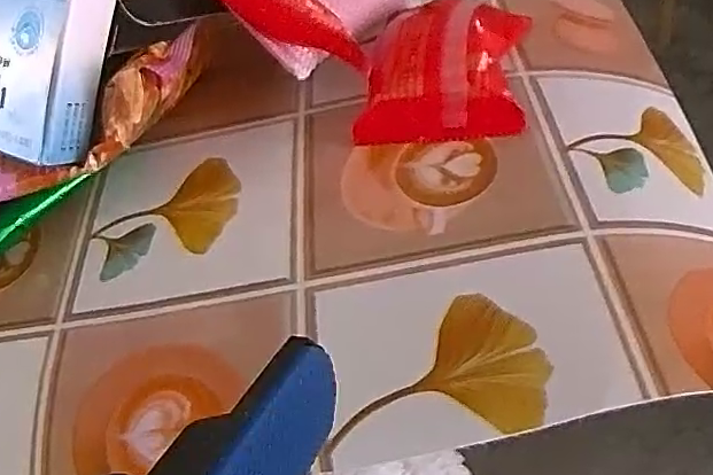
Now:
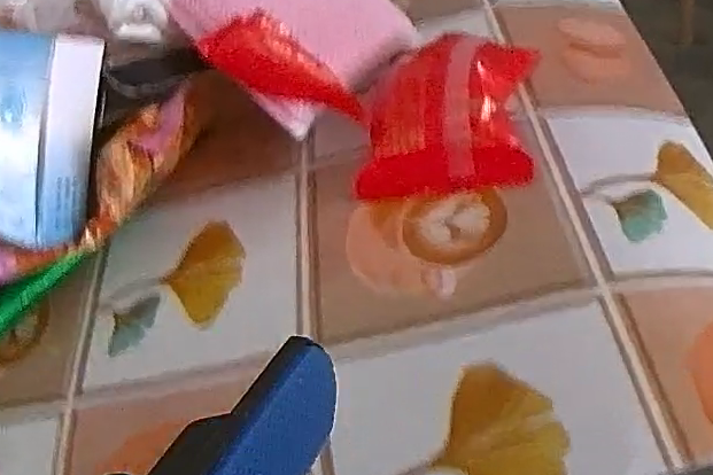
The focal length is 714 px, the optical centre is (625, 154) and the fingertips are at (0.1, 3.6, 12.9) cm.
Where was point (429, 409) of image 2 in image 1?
[417, 337]
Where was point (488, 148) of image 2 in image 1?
[483, 99]
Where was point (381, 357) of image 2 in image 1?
[371, 284]
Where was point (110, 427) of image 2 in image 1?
[99, 349]
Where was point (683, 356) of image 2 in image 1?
[661, 299]
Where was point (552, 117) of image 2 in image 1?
[543, 78]
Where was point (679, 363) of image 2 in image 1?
[657, 305]
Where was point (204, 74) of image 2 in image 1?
[212, 16]
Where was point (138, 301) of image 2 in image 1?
[133, 229]
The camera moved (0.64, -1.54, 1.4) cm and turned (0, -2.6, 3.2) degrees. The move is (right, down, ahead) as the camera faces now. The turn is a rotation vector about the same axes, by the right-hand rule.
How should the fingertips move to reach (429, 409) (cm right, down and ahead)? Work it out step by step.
Same point in image 1: (417, 337)
Lens distortion: too large to triangulate
Estimated depth: about 18.6 cm
Right of the camera: about -5.5 cm
Down from the camera: about 7.2 cm
Offset = (right, down, depth) - fingertips = (-5.5, 7.2, 18.6) - (0.1, 3.6, 12.9) = (-5.6, 3.6, 5.7) cm
Is that point where the fingertips would close? no
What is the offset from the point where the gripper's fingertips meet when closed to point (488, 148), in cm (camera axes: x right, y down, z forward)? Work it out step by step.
Same point in image 1: (483, 99)
Lens distortion: small
Corrected for the turn = (483, 99) rotated by (0, 2.6, -3.2) degrees = (514, 106)
Disparity in y = 106 - 148 = -42 px
Pixels from centre = 106 - 154 = -48 px
Depth = (focal length * move down - pixels from centre * move ahead) / disparity = (714 * (-1.54) - (-48) * 1.4) / (-42) = (-1099.56 - (-67.2)) / (-42) = -1032.36 / (-42) = 24.6 cm
Right of the camera = (x - centre x) * depth / focal length = (488 - 625) * 24.6 / 714 = -4.7 cm
Down from the camera = (y - centre y) * depth / focal length = (148 - 154) * 24.6 / 714 = -0.2 cm
Offset = (right, down, depth) - fingertips = (-4.7, -0.2, 24.6) - (0.1, 3.6, 12.9) = (-4.8, -3.8, 11.7) cm
Is that point where the fingertips would close? no
